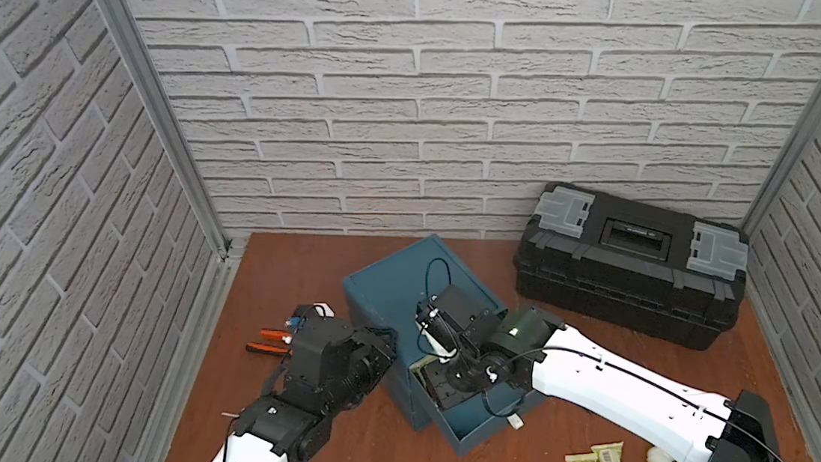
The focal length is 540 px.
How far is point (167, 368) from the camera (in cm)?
106.2
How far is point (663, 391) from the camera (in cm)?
50.9
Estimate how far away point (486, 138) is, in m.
1.06
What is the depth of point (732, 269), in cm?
95.6
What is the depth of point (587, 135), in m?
1.06
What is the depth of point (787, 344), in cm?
110.1
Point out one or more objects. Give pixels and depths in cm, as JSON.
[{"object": "black plastic toolbox", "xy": [639, 265], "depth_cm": 97.0}, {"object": "orange handled pipe wrench", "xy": [282, 338], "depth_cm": 58.9}]
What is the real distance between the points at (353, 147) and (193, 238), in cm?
40.8
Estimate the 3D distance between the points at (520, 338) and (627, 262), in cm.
49.3
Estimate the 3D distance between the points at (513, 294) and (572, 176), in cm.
27.5
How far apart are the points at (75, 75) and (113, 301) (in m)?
0.34
